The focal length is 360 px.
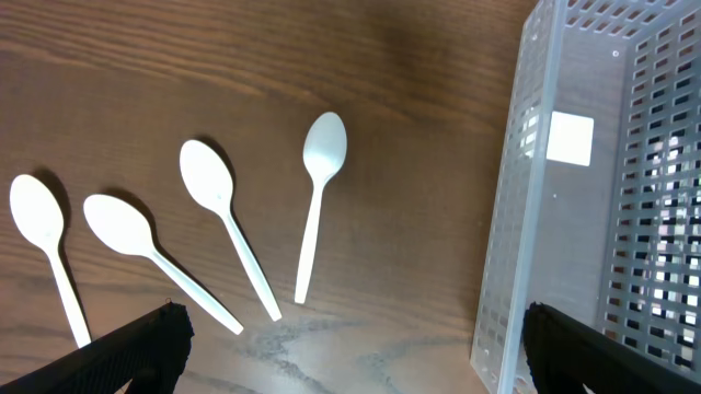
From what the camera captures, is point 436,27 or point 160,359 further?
point 436,27

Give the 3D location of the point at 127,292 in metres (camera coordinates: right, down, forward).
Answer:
(-0.193, 0.081, 0.302)

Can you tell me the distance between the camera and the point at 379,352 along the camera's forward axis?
30.2 centimetres

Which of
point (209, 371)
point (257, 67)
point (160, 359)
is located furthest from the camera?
point (257, 67)

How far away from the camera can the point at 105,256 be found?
0.304 m

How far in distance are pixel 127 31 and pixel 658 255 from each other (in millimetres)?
483

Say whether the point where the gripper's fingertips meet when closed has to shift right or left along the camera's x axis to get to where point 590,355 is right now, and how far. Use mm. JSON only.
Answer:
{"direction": "right", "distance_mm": 48}

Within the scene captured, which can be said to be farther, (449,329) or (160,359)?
(449,329)

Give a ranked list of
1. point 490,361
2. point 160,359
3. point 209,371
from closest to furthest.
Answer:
point 160,359, point 490,361, point 209,371

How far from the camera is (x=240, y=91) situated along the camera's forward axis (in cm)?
32.1

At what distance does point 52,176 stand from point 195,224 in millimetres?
135

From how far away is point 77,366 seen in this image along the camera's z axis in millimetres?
60

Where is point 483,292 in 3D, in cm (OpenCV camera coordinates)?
(11.1, 8.1, 30.3)

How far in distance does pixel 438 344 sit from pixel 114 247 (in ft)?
0.945

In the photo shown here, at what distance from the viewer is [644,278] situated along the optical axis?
27.0 cm

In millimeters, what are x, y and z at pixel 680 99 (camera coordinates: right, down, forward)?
(253, -76, 272)

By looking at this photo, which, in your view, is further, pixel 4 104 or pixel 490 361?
pixel 4 104

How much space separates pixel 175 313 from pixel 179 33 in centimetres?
31.9

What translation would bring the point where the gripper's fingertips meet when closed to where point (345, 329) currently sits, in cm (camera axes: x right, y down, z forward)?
(-0.6, 7.9, 20.8)

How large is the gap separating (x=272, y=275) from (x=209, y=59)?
203mm

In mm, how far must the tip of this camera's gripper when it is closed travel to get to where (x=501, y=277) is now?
211

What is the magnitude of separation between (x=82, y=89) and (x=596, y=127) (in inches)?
18.45

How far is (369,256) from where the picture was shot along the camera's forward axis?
1.016 ft

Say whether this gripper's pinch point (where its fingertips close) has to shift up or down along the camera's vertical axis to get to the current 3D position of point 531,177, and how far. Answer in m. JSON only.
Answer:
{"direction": "up", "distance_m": 0.047}

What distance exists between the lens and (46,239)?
299 mm

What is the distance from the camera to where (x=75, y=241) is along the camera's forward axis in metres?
0.305

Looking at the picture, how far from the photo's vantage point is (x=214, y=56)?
0.324 m
